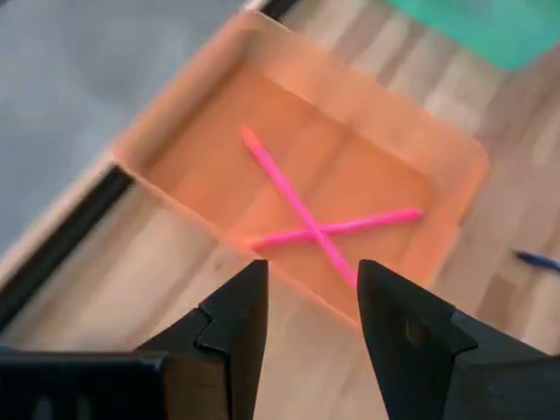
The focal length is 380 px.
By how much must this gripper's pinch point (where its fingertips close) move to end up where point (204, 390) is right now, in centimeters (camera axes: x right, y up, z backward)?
(-2.1, -0.2, 6.4)

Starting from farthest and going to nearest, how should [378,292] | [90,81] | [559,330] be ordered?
[90,81]
[559,330]
[378,292]

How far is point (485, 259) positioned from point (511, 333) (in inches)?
2.68

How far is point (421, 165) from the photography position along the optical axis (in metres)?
0.38

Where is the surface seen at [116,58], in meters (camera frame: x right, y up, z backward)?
(-0.628, 0.580, -1.455)

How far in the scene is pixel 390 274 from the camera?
9.3cm

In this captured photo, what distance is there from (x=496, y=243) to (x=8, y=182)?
1.45 meters

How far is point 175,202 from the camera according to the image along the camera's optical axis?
13.50 inches

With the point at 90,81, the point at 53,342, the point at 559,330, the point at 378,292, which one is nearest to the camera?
the point at 378,292

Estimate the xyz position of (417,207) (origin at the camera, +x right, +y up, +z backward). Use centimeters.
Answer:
(13.4, 0.3, -36.7)

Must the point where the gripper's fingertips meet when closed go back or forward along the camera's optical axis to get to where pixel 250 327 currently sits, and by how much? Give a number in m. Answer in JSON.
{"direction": "back", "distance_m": 0.035}

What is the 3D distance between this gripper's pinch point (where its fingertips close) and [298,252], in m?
0.23

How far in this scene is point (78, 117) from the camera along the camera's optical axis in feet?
4.47

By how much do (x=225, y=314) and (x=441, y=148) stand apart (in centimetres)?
32.6

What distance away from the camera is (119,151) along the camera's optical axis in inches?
11.61

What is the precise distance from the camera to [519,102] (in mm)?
420

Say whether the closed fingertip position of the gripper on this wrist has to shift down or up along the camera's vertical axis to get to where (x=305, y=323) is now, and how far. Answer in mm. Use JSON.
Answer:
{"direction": "down", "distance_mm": 77}

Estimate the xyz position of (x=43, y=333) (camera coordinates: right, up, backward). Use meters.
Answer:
(-0.191, -0.100, -0.304)

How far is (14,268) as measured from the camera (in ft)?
1.00

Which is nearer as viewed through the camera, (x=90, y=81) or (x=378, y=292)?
(x=378, y=292)

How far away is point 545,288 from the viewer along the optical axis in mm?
349

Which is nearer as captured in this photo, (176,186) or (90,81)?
(176,186)

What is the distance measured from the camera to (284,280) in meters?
0.33

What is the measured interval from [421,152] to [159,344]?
352 mm

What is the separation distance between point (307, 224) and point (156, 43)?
1416mm

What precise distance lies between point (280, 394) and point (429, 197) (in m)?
0.23

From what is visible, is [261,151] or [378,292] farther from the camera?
[261,151]
